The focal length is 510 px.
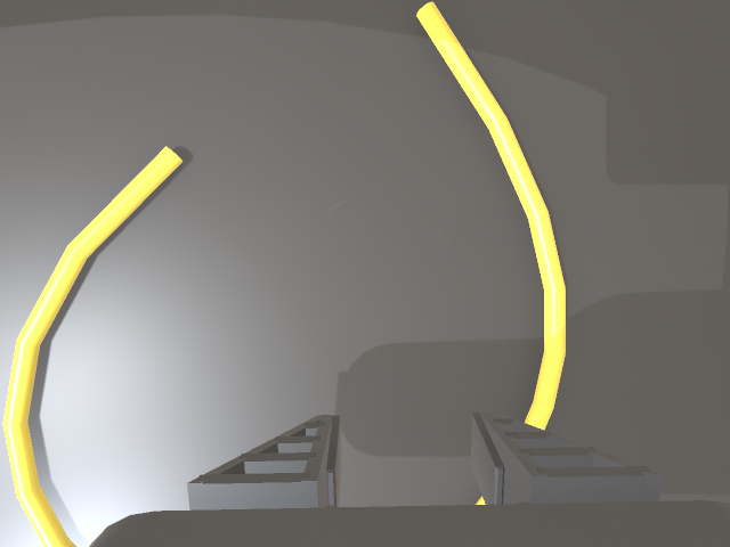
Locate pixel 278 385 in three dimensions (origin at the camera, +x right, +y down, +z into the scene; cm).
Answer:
(-2.8, 3.6, 16.4)

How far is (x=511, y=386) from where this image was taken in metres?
0.167

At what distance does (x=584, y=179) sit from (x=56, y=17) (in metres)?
0.176

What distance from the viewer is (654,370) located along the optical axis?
16.8 cm

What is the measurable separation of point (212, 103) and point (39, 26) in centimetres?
5.9

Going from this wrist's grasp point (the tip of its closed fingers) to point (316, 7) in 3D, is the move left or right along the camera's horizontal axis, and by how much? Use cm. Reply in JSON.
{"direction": "left", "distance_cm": 2.7}

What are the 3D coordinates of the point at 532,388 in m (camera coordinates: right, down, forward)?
(0.055, 0.038, 0.167)

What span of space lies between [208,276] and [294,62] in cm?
7.4

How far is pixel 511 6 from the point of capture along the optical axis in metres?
0.165

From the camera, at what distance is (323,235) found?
16.4 cm

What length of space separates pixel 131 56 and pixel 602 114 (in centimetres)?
15.3

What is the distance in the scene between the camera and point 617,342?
16.8 centimetres

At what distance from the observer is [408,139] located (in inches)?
6.47

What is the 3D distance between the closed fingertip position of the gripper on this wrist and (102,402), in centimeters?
9.8

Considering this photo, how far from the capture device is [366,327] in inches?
6.47

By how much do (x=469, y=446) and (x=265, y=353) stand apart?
0.240 feet

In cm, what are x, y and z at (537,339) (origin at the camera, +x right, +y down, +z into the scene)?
(5.7, 2.2, 16.7)

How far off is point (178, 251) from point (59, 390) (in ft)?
0.189

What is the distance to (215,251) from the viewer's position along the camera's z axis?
0.532 feet

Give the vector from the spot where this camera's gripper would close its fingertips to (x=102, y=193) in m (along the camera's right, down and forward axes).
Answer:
(-0.094, -0.071, 0.022)

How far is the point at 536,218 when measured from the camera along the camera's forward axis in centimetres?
16.0

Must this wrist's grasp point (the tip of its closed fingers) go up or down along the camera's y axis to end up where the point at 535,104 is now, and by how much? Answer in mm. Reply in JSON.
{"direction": "up", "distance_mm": 101}
